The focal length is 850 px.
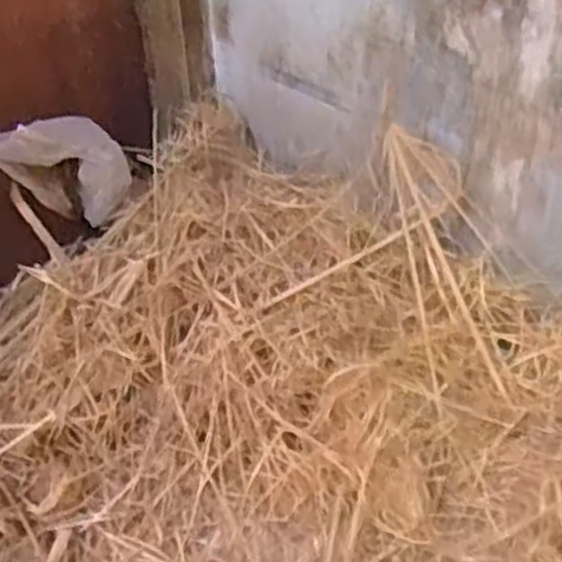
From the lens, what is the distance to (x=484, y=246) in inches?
42.69

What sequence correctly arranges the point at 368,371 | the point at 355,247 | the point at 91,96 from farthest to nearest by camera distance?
1. the point at 91,96
2. the point at 355,247
3. the point at 368,371

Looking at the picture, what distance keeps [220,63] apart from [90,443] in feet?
2.131

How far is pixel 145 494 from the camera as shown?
1.021 metres

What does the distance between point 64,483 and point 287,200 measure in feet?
1.504

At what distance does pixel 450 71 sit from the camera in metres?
1.046

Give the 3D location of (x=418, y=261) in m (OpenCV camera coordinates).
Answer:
(0.176, -0.025, 1.089)

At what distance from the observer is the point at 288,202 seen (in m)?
1.138

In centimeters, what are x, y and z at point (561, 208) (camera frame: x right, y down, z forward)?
(33.7, -8.7, 102.6)

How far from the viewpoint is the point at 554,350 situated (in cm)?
106.4

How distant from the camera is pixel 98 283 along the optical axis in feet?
3.669

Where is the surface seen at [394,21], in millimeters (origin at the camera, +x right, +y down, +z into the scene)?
(143, -326, 1069)

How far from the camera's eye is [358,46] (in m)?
1.135

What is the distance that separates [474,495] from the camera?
1.009 meters

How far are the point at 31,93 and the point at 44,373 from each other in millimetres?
484

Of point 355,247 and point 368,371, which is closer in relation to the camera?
point 368,371

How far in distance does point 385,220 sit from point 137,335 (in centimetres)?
34.5

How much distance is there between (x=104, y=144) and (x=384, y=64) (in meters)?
0.410

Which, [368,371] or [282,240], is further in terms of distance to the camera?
[282,240]

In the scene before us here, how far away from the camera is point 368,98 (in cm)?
116.3

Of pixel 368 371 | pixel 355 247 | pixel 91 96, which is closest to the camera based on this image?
pixel 368 371

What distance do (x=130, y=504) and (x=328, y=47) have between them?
658 millimetres

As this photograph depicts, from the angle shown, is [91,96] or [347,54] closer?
[347,54]
